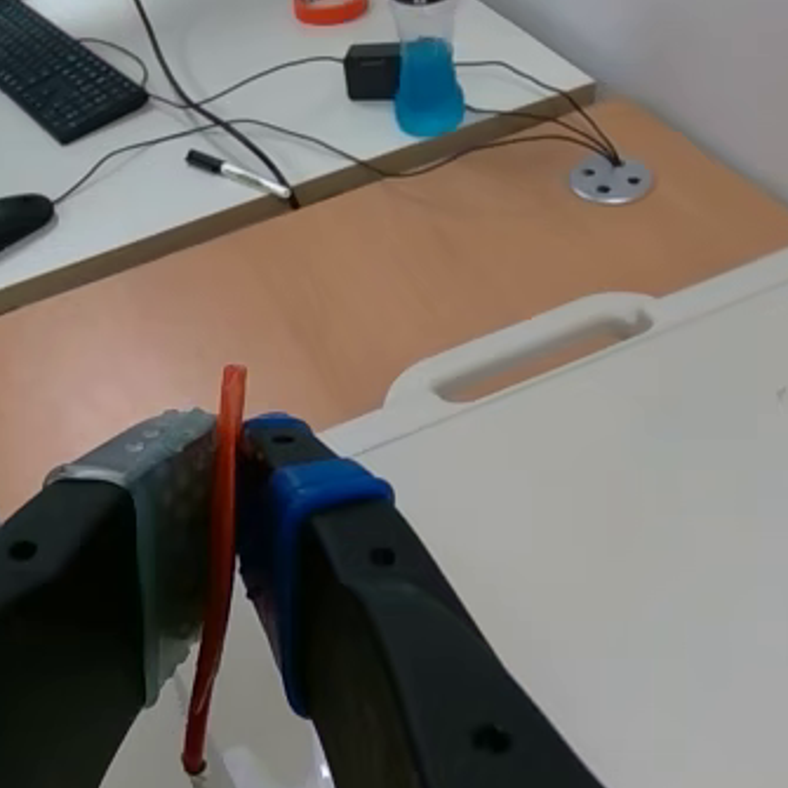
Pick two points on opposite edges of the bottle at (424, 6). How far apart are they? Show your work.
True size ≈ 5.5 cm
Edges: (393, 8), (454, 6)
Size in pixels = sqrt((454 - 393)^2 + (8 - 6)^2) = 61 px
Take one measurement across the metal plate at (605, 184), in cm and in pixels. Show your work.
True size ≈ 6.9 cm
Edges: (573, 174), (649, 188)
Size in pixels = sqrt((649 - 573)^2 + (188 - 174)^2) = 77 px
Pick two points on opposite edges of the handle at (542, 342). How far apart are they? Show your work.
True size ≈ 13.4 cm
Edges: (386, 406), (652, 298)
Size in pixels = sqrt((652 - 386)^2 + (406 - 298)^2) = 287 px
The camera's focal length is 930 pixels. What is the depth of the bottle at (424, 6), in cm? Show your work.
Depth = focal length * true size / size in pixels = 930 * 5.5 / 61 = 83.9 cm
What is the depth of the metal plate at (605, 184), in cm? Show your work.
Depth = focal length * true size / size in pixels = 930 * 6.9 / 77 = 83.3 cm
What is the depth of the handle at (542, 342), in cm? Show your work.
Depth = focal length * true size / size in pixels = 930 * 13.4 / 287 = 43.4 cm
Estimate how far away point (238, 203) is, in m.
0.863
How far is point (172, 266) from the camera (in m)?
0.832
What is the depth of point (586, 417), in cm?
37.5
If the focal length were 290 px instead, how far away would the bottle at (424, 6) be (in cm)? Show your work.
Depth = focal length * true size / size in pixels = 290 * 5.5 / 61 = 26.1 cm
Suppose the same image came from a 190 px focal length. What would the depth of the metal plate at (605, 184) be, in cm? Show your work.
Depth = focal length * true size / size in pixels = 190 * 6.9 / 77 = 17.0 cm
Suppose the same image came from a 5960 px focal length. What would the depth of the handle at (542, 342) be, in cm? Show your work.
Depth = focal length * true size / size in pixels = 5960 * 13.4 / 287 = 278.3 cm
